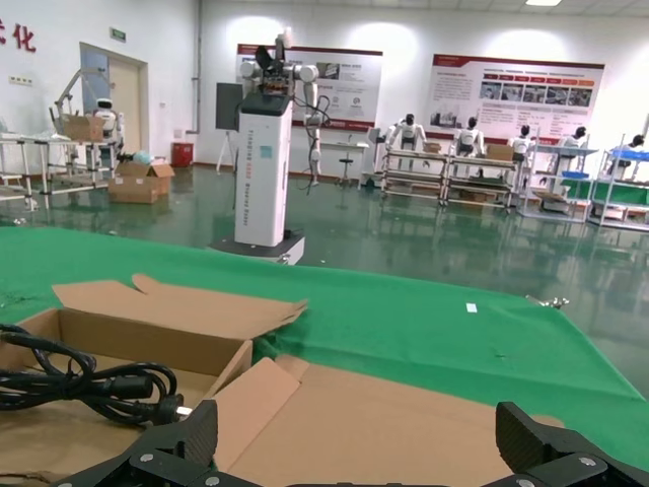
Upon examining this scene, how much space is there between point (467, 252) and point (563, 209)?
262.7 centimetres

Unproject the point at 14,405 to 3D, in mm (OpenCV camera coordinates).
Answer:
(-295, 151, 372)

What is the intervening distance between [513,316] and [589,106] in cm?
648.4

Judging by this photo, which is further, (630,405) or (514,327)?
(514,327)

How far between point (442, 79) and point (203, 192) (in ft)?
13.022

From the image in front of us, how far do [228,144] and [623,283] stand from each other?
596.8cm

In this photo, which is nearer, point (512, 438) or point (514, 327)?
point (512, 438)

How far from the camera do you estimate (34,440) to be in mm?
350

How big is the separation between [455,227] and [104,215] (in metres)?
3.856

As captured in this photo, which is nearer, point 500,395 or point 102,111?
point 500,395

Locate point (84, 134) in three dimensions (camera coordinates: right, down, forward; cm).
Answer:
(-293.7, -135.2, 477.5)

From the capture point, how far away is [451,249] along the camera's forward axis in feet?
12.602

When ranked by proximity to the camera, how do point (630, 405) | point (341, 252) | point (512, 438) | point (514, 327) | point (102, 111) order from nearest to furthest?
point (512, 438) → point (630, 405) → point (514, 327) → point (341, 252) → point (102, 111)

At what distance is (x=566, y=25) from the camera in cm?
555.8

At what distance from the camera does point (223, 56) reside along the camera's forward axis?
6707 millimetres

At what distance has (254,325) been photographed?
52.2 cm

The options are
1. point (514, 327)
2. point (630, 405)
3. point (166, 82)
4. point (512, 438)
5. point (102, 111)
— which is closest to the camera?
point (512, 438)

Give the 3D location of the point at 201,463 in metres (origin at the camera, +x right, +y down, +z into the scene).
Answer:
(-0.044, 0.075, 0.137)

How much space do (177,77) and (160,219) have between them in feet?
12.183

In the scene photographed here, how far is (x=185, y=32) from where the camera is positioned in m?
6.675

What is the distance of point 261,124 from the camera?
2445 millimetres

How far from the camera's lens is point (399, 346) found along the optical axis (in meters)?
0.548

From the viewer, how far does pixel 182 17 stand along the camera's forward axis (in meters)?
6.586
